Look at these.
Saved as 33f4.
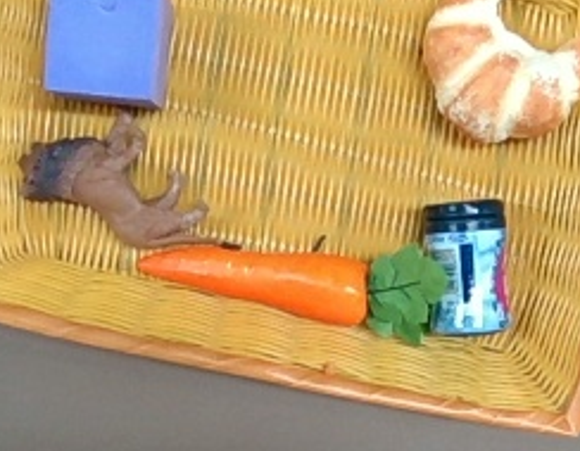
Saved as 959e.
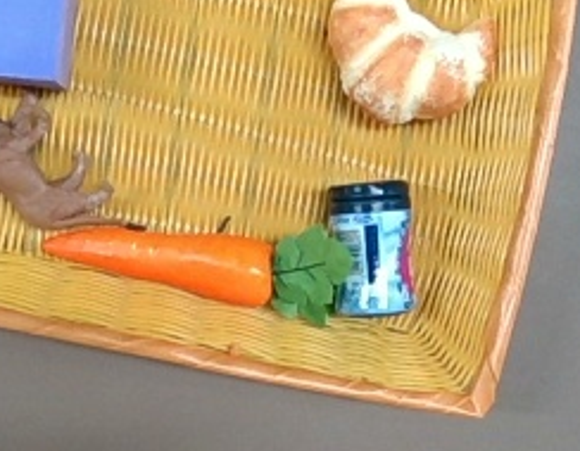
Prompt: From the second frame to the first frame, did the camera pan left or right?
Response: left

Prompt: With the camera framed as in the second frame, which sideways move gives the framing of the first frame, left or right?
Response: left

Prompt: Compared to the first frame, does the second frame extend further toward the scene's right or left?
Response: right

